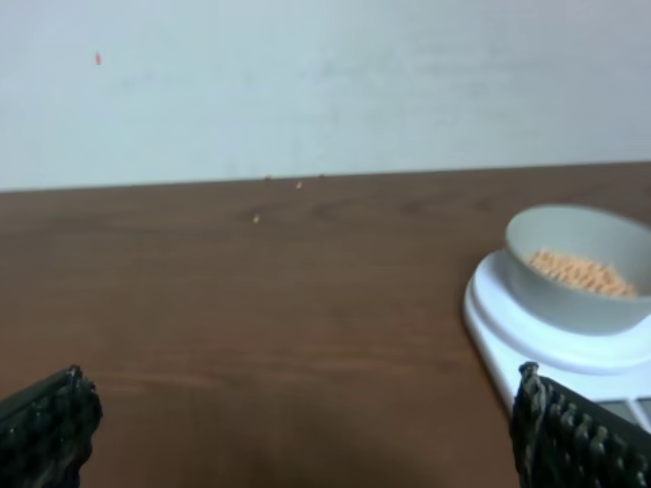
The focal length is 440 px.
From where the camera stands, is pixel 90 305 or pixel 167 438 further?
pixel 90 305

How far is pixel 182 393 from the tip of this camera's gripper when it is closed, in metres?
0.259

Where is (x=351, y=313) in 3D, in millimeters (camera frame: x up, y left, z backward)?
(-62, -23, -394)

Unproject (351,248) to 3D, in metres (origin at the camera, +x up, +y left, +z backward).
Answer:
(-0.005, -0.028, -0.477)

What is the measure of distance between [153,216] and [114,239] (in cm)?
5.9

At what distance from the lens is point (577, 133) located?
0.631 m

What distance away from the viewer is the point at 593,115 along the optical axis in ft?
2.030

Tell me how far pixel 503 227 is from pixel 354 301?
0.726ft

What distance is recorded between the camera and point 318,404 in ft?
1.036

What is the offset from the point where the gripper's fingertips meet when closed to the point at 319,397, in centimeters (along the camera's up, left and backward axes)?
(-7.8, 0.0, -22.5)

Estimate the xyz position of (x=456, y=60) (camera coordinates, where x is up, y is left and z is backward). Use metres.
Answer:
(0.230, -0.163, -0.557)

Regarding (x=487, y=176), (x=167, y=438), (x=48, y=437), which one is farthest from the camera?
(x=487, y=176)

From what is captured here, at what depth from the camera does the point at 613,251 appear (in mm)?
370

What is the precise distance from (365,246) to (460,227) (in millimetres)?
119

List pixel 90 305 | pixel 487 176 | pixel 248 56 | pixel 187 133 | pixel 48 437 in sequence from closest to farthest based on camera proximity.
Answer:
pixel 48 437, pixel 90 305, pixel 248 56, pixel 187 133, pixel 487 176

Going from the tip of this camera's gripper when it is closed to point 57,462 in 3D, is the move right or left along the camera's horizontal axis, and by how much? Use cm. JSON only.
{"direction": "left", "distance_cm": 4.8}

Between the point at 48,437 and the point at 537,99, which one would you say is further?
the point at 537,99

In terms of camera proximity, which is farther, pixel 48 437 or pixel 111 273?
pixel 111 273

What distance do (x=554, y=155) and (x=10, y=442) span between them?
709 mm

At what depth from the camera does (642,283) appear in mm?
348

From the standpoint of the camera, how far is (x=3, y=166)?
57.0 cm

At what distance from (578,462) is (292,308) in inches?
12.95

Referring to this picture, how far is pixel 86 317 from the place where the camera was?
38.7cm

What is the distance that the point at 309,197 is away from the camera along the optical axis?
22.63 inches

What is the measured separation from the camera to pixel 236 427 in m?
0.299

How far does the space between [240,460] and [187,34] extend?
45.9 cm

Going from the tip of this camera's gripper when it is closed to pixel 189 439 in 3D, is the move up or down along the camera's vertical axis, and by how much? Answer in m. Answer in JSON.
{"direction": "down", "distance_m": 0.098}
